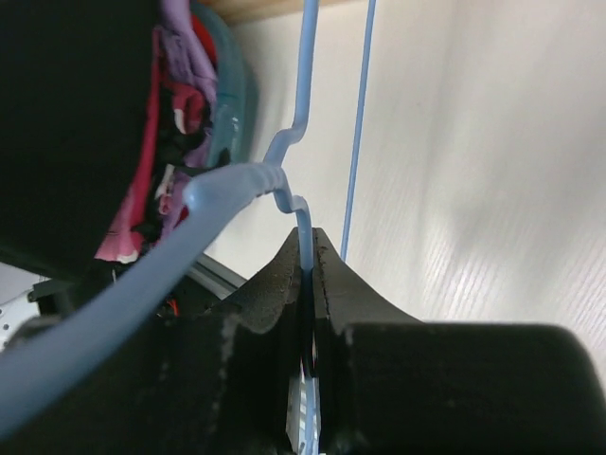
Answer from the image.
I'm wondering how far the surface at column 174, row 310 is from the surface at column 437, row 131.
392 millimetres

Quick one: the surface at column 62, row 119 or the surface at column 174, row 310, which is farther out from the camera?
The surface at column 174, row 310

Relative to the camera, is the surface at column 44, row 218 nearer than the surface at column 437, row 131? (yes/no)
Yes

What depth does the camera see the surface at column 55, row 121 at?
260 millimetres

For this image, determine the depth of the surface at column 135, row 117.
313 millimetres

